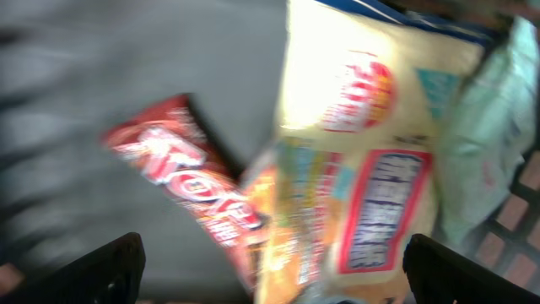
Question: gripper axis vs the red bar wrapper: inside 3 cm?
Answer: No.

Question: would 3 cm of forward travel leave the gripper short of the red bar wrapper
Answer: Yes.

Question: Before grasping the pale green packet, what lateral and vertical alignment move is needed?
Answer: 11.3 cm right / 2.2 cm up.

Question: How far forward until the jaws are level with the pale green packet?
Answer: 6.2 cm.

